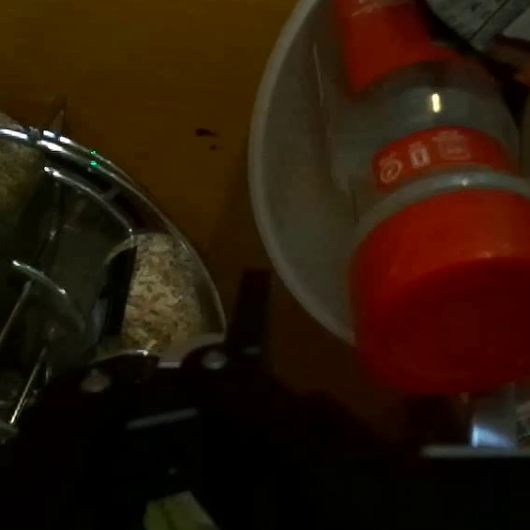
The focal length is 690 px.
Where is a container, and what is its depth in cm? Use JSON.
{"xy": [466, 285], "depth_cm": 14.0}
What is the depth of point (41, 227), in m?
0.273
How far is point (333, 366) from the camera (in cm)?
34.2
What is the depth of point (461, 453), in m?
0.098
